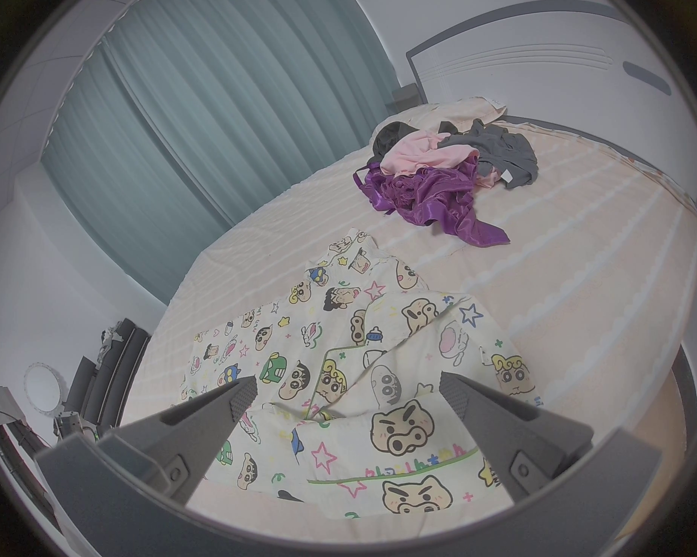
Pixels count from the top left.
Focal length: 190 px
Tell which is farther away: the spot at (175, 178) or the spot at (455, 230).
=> The spot at (175, 178)
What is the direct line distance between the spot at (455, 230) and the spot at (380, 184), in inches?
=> About 9.8 in
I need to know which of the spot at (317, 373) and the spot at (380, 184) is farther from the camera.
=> The spot at (380, 184)
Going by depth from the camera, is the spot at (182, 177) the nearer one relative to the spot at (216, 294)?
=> No
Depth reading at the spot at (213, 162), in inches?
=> About 45.4 in
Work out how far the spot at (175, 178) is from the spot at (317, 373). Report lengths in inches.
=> About 73.6 in
